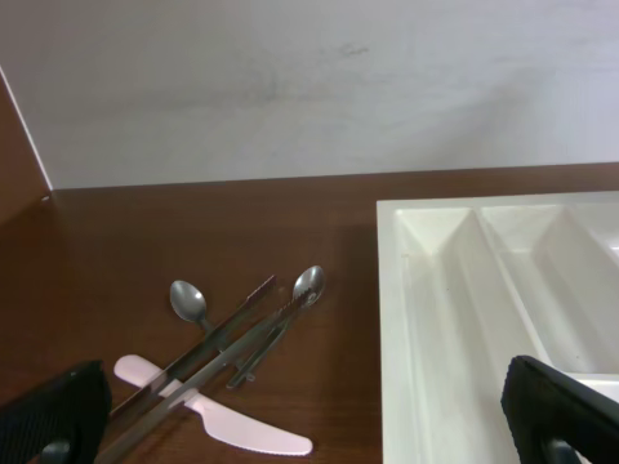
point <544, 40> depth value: 50.5 cm
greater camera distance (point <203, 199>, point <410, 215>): point <203, 199>
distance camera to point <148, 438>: 27.5 cm
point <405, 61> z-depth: 53.6 cm
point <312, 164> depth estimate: 61.7 cm
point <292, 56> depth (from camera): 55.2 cm
